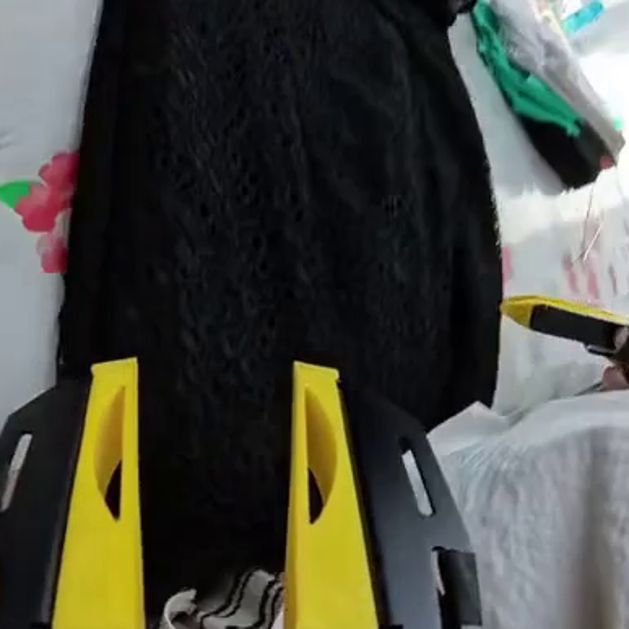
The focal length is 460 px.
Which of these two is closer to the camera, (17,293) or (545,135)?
(17,293)

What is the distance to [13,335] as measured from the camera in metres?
0.190

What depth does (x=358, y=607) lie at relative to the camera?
0.064 metres

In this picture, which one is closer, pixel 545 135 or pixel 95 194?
pixel 95 194

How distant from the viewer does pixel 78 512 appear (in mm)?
69

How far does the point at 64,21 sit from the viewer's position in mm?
245

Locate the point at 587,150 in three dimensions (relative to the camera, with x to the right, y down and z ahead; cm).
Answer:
(56.5, -33.9, 84.1)

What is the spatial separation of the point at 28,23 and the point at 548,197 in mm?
900

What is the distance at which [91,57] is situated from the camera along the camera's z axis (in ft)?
0.833

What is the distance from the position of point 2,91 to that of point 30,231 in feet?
0.304

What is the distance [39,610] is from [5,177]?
0.229 meters

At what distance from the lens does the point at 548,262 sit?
76.7 centimetres

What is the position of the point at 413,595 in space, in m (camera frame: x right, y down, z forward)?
(0.018, 0.046, 0.067)

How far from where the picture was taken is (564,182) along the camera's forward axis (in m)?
0.950

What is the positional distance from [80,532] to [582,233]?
117.7 centimetres

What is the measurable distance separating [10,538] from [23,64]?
0.918ft

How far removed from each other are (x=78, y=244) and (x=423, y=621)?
223mm

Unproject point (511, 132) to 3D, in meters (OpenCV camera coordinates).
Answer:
(0.366, -0.333, 0.785)

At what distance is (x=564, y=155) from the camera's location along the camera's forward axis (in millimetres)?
862

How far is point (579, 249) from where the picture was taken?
3.103 feet
